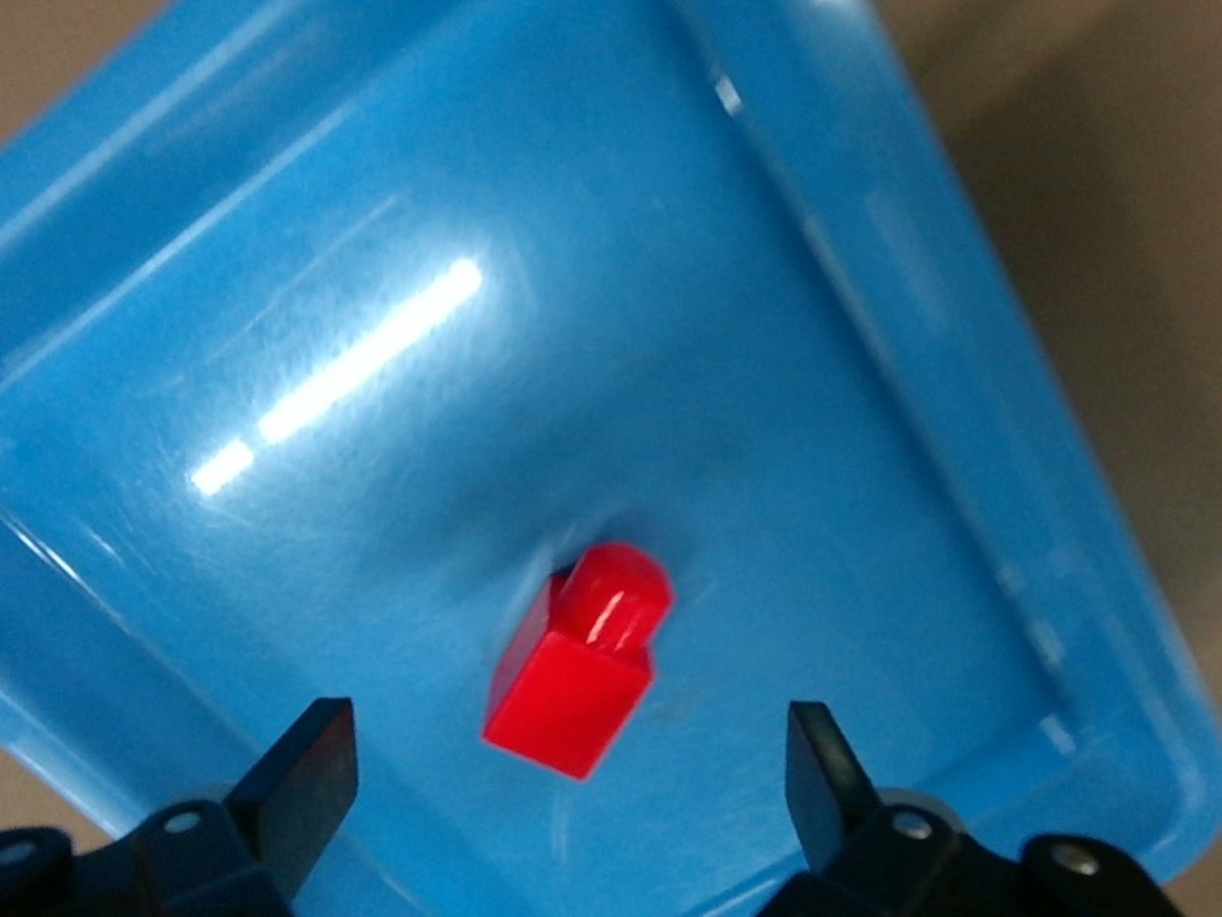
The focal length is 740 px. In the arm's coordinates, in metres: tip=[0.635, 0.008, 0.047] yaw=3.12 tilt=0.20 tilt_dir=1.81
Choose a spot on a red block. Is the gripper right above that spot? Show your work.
Red block: at (573, 660)
Spot straight below the gripper: (571, 696)
Offset right in the image: about 0.001 m
Offset up in the image: about 0.010 m
Image right, in the arm's axes = (cos(yaw), sin(yaw)) = (cos(3.12), sin(3.12)) = (-1.000, 0.022)
Image up, in the arm's axes = (-sin(yaw), cos(yaw)) = (-0.022, -1.000)
Move = offset right * image right + offset up * image up = 0.001 * (-1.000, 0.022) + 0.010 * (-0.022, -1.000) = (-0.001, -0.010) m
Goal = tip + move = (0.635, 0.008) + (-0.001, -0.010) = (0.634, -0.002) m
Distance to move = sqrt((-0.001)^2 + (-0.010)^2) = 0.010 m
Lined up (within 0.02 m)? 0.010 < 0.02, so yes
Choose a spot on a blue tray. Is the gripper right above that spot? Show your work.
Blue tray: at (382, 287)
Spot straight below the gripper: (571, 696)
Offset right in the image: about -0.043 m
Offset up in the image: about 0.098 m
Image right, in the arm's axes = (cos(yaw), sin(yaw)) = (cos(3.12), sin(3.12)) = (-1.000, 0.022)
Image up, in the arm's axes = (-sin(yaw), cos(yaw)) = (-0.022, -1.000)
Move = offset right * image right + offset up * image up = -0.043 * (-1.000, 0.022) + 0.098 * (-0.022, -1.000) = (0.041, -0.099) m
Goal = tip + move = (0.635, 0.008) + (0.041, -0.099) = (0.676, -0.091) m
Distance to move = sqrt(0.041^2 + (-0.099)^2) = 0.107 m
Lined up (within 0.02 m)? 0.107 >= 0.02, so no
